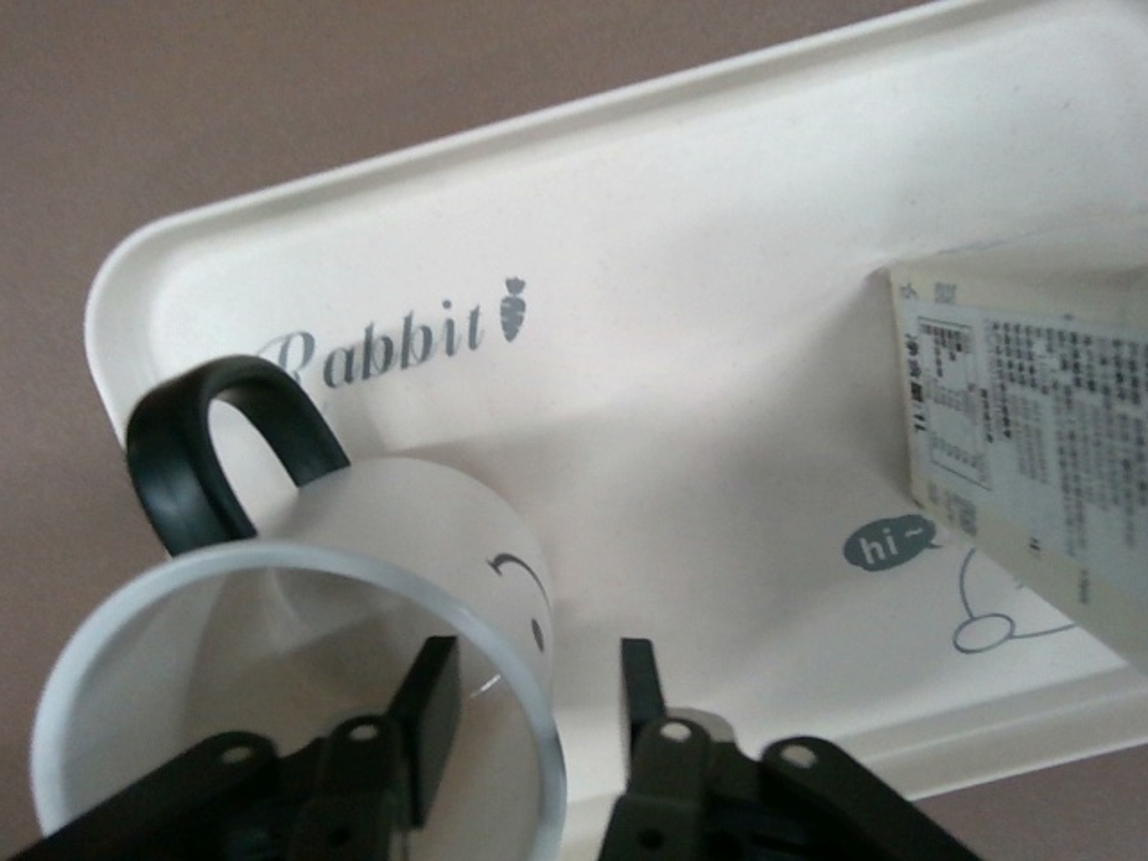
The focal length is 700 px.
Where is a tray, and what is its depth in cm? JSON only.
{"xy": [603, 304], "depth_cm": 19.3}
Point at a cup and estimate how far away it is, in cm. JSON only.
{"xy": [284, 626], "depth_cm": 19.4}
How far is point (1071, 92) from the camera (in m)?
0.183
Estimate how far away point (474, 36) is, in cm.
18.1
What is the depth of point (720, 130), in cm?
18.4
